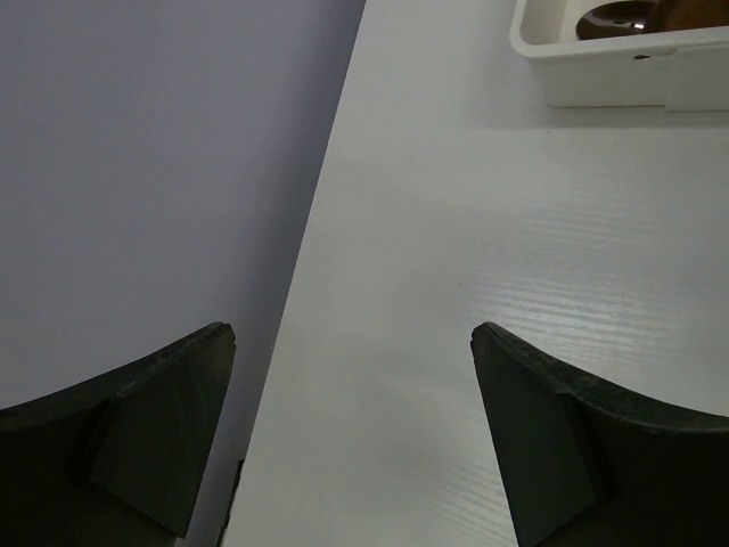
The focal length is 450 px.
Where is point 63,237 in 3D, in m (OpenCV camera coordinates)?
(-0.153, -0.021, 0.222)

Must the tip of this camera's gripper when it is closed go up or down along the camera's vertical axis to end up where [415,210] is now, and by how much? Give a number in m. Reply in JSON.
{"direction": "up", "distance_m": 0.062}

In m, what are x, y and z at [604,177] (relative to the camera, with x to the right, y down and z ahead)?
(0.130, -0.056, 0.243)

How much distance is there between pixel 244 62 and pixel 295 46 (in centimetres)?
5.7

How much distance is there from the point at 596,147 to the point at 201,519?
0.370 meters

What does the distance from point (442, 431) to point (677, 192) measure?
0.177 m

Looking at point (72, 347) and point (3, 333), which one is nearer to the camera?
point (3, 333)

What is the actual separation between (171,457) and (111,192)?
0.186 metres

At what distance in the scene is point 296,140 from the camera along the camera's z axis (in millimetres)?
350

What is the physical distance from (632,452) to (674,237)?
8.00 inches

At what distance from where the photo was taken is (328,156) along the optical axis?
336 mm

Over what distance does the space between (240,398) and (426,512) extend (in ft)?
0.516

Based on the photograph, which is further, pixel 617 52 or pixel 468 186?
pixel 468 186

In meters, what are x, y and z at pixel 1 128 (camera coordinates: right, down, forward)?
(-0.161, -0.067, 0.194)

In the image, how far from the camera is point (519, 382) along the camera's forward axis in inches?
4.18

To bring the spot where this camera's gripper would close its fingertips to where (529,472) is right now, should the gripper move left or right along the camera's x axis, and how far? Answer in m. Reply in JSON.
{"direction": "right", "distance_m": 0.043}

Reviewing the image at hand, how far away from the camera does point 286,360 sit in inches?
12.43

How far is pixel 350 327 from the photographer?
29.7 centimetres

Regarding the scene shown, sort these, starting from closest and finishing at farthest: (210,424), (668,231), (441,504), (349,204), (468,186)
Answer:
(210,424) → (668,231) → (441,504) → (468,186) → (349,204)

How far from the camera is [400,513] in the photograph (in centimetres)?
25.6

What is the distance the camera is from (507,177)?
0.880 ft

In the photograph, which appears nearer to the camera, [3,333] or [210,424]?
[210,424]

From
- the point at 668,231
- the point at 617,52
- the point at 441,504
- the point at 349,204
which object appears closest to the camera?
the point at 617,52

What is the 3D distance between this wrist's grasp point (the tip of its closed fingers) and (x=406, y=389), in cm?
13.4

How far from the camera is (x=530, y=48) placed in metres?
0.214

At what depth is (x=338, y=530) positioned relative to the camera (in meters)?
0.271

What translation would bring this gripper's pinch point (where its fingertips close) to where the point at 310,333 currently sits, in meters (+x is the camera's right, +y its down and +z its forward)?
(-0.034, 0.021, 0.162)
